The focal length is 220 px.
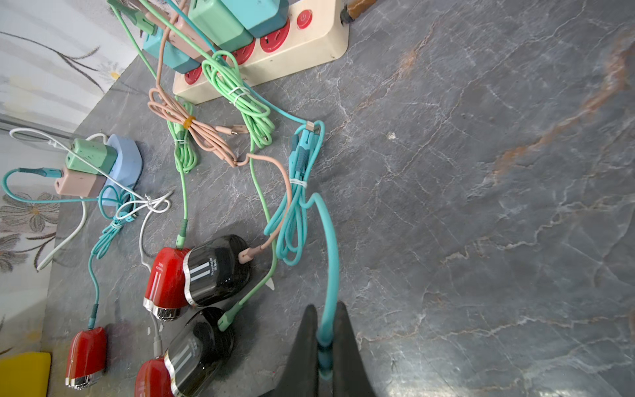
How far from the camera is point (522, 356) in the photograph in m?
0.119

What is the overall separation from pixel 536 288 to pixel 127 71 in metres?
0.722

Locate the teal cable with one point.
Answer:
(331, 253)

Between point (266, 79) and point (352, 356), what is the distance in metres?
0.257

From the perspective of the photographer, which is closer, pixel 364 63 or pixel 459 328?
pixel 459 328

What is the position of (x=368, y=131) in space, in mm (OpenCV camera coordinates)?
(38, -47, 185)

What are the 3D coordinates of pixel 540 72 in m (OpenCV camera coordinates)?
(0.132, -0.068, 0.135)

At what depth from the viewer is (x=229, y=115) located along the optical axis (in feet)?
0.922

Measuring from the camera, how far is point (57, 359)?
43.4 cm

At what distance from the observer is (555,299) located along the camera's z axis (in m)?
0.116

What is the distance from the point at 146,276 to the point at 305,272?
0.275 m

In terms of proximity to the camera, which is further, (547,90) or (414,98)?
(414,98)

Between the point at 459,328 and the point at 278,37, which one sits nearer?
the point at 459,328

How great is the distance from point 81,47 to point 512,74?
29.08 inches

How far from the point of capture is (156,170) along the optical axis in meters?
0.353

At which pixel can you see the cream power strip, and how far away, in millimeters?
(310, 44), 198 millimeters

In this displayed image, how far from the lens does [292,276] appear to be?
19.9 centimetres

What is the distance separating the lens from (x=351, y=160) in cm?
18.8

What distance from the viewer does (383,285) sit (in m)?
0.160
